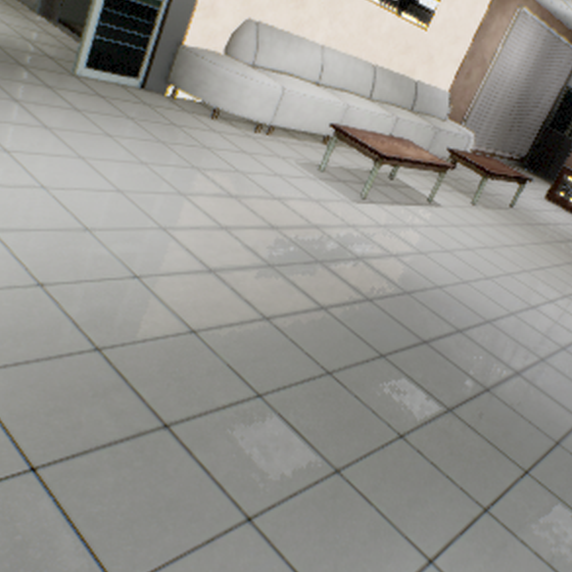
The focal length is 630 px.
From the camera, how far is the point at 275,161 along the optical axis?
6.46 m

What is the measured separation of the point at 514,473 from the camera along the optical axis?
3049mm

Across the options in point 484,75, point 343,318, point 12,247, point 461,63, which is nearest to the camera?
point 12,247

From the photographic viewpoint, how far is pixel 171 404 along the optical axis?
2.65m

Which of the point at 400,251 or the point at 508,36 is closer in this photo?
the point at 400,251

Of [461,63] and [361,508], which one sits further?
[461,63]

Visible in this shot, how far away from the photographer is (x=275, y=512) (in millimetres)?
2327

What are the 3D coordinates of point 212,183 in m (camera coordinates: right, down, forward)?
(-0.55, -0.85, 5.16)

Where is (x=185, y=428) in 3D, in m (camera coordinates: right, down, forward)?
(-0.36, 0.54, 2.55)

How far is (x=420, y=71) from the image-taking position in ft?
33.0

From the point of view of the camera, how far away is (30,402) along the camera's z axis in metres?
2.41

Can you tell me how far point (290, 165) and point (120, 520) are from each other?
493 centimetres

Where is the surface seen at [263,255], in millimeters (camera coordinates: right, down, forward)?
(-119, -218, 4265)

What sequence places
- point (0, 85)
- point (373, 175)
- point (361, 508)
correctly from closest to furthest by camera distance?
point (361, 508) → point (0, 85) → point (373, 175)

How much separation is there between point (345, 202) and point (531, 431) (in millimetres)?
3232

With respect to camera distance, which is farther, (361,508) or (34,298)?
(34,298)

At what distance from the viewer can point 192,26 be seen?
22.6 ft

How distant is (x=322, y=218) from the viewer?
5.42 metres

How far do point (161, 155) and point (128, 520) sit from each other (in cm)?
368

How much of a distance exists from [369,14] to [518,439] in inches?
275

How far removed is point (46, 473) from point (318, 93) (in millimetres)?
6275

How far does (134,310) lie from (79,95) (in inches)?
138

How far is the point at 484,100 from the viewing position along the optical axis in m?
11.8
